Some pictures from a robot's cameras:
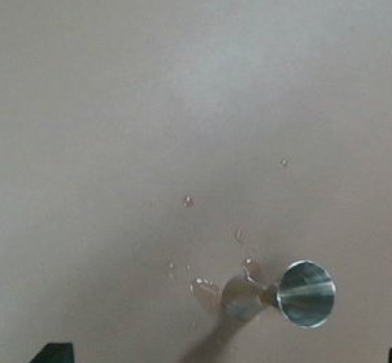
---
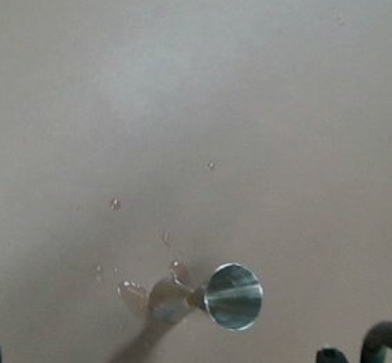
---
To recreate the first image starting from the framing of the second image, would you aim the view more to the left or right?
Left.
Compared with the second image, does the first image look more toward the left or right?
Left.
